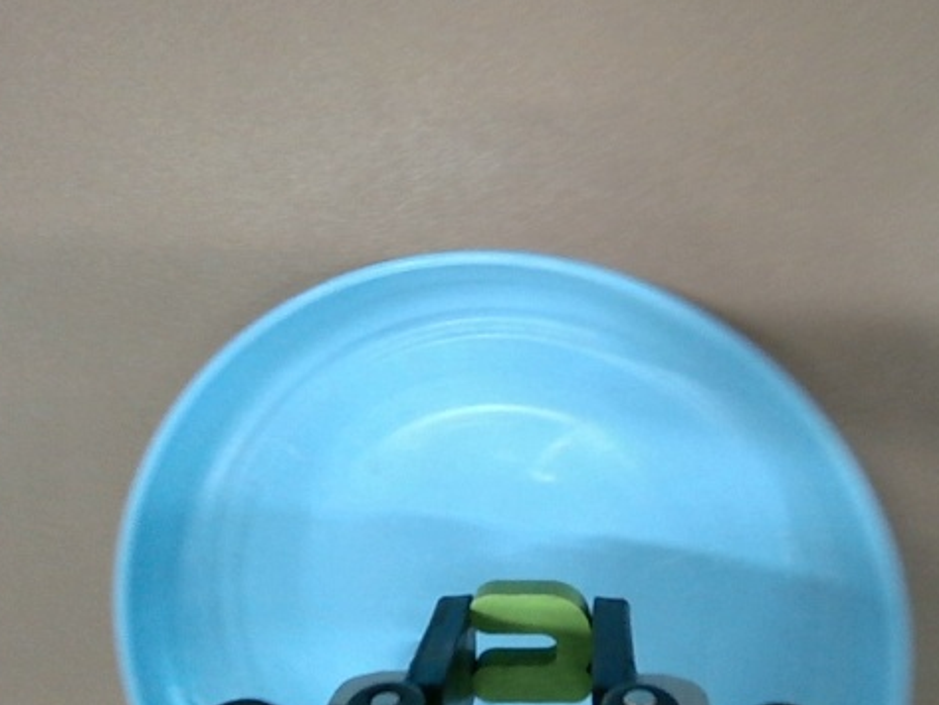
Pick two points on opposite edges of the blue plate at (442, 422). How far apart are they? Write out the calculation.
Real size ≈ 18.2 cm
Edges: (134, 489), (878, 511)
Size in pixels = sqrt((878 - 134)^2 + (511 - 489)^2) = 744 px
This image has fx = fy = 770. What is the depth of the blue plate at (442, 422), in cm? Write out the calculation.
Depth = focal length * real size / size in pixels = 770 * 18.2 / 744 = 18.8 cm
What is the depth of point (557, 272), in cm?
17.4
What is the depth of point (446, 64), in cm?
19.8
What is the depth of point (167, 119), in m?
0.208
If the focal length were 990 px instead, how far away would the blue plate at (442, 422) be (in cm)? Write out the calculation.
Depth = focal length * real size / size in pixels = 990 * 18.2 / 744 = 24.2 cm
